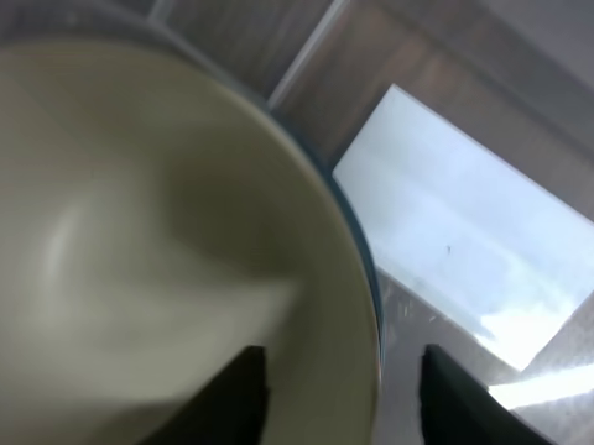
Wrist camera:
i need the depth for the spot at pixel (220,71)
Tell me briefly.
The range from the camera to the spot at pixel (220,71) is 0.197 m.
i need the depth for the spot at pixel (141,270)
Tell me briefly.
The range from the camera to the spot at pixel (141,270) is 0.183 m.
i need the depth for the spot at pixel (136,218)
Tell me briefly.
The range from the camera to the spot at pixel (136,218) is 0.184 m.
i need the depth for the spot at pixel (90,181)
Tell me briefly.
The range from the camera to the spot at pixel (90,181) is 0.180 m.
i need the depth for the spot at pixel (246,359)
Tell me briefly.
The range from the camera to the spot at pixel (246,359) is 0.085 m.
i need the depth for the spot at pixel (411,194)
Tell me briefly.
The range from the camera to the spot at pixel (411,194) is 0.180 m.
